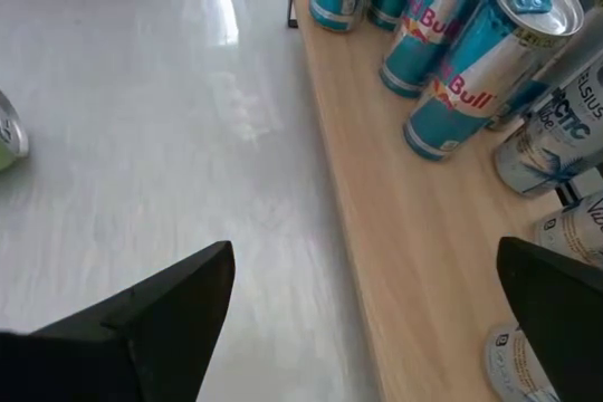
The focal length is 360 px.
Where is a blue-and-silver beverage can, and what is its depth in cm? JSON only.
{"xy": [333, 21], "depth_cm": 32.9}
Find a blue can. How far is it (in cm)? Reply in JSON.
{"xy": [384, 18], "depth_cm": 34.1}
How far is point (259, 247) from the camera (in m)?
0.294
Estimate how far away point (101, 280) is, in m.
0.261
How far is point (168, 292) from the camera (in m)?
0.070
